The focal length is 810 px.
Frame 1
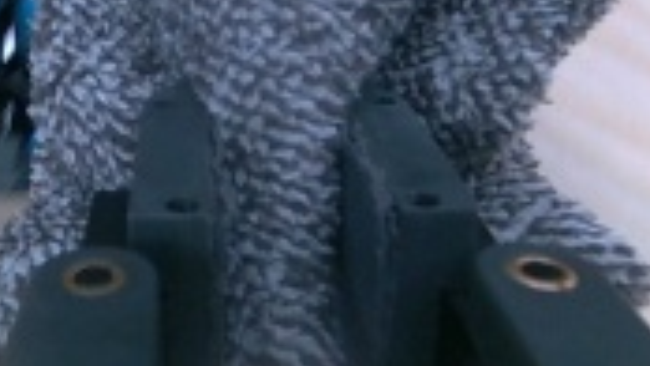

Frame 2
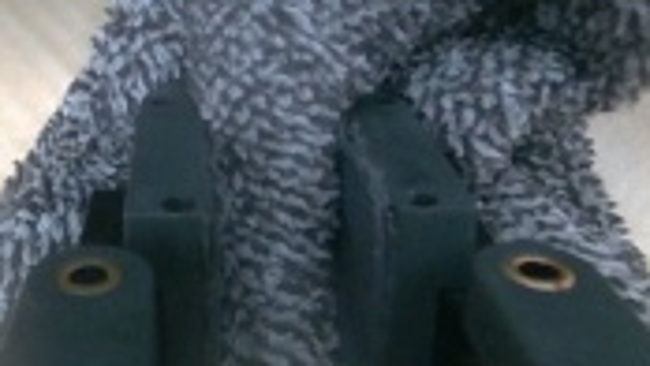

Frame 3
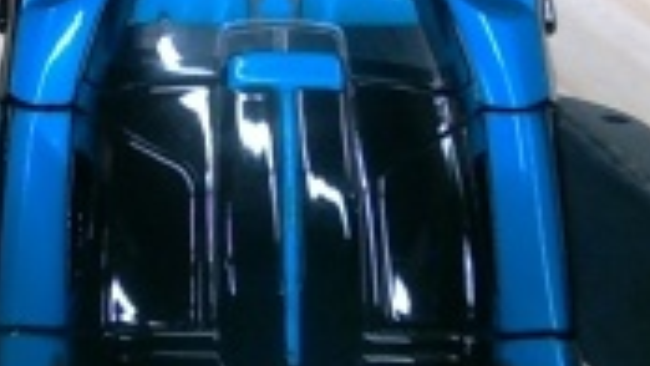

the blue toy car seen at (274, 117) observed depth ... 81 mm
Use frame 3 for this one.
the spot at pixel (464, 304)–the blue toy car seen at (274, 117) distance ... 26 mm
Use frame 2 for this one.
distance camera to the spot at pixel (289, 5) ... 76 mm
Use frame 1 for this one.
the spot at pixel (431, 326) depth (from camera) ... 69 mm
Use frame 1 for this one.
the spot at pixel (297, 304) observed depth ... 81 mm
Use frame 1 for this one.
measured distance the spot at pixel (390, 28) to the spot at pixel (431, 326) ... 28 mm
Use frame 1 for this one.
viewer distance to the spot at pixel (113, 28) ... 87 mm
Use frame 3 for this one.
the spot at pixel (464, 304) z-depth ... 85 mm
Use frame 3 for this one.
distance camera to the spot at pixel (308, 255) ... 81 mm
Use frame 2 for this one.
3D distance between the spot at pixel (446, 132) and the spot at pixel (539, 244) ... 17 mm
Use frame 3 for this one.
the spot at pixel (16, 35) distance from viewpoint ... 80 mm
